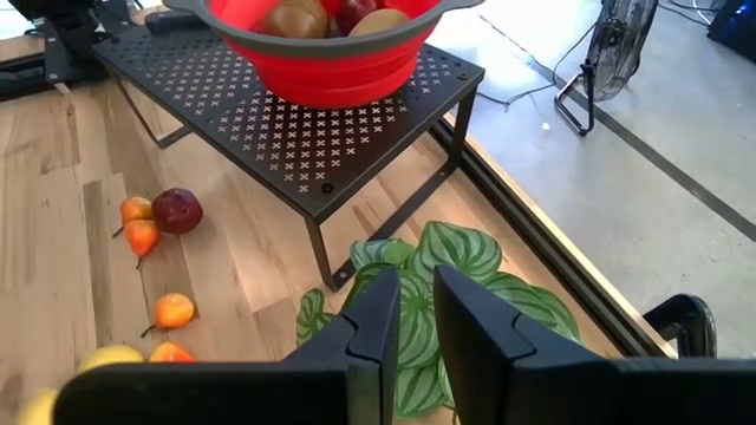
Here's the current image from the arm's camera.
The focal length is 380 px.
Prompt: What's the distance to the dark red fruit at column 177, row 208 from the camera position (cm)? Return JSON.
Response: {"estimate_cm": 38.2}

Prompt: Ignore everything else; how wide is the dark red fruit at column 177, row 208 (cm)? Return JSON.
Response: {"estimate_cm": 4.5}

Prompt: How far is the red bowl at column 328, row 72 from where the picture was taken (cm)? Return JSON.
Response: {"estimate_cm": 25.5}

Prompt: Estimate the camera's range to the orange pear-shaped toy fruit at column 174, row 308. I need it in cm. Return JSON.
Response: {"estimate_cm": 33.7}

